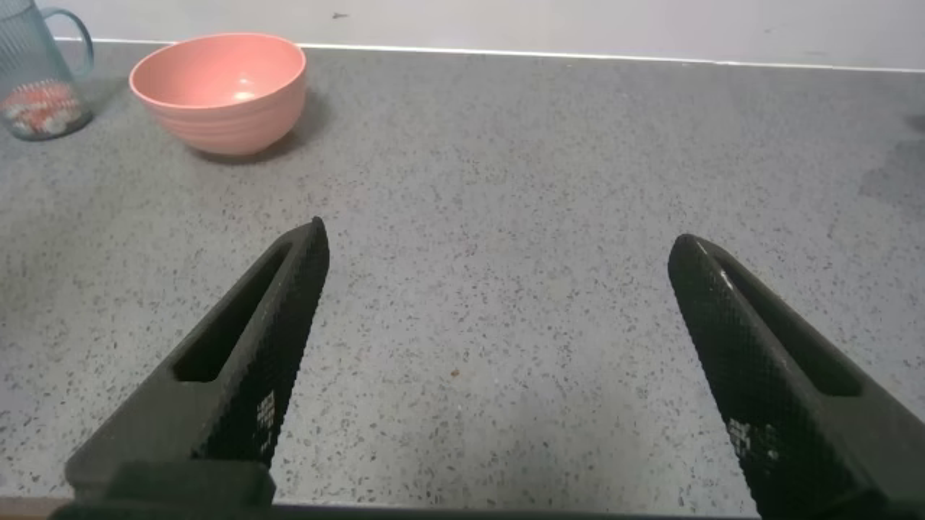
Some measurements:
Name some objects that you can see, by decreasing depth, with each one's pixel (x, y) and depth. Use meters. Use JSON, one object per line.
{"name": "pink bowl", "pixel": [227, 93], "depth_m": 0.473}
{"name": "blue glass mug", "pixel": [39, 97], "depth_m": 0.440}

